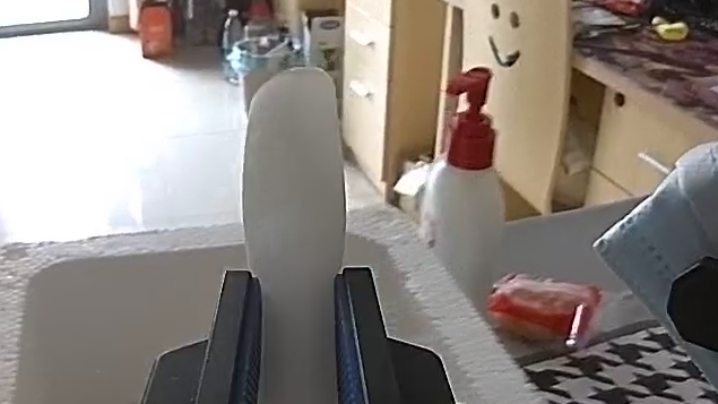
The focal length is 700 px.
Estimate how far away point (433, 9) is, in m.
1.870
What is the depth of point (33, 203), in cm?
208.0
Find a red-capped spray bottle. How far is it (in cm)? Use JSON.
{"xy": [460, 208], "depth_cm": 36.6}
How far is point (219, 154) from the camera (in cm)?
243.6
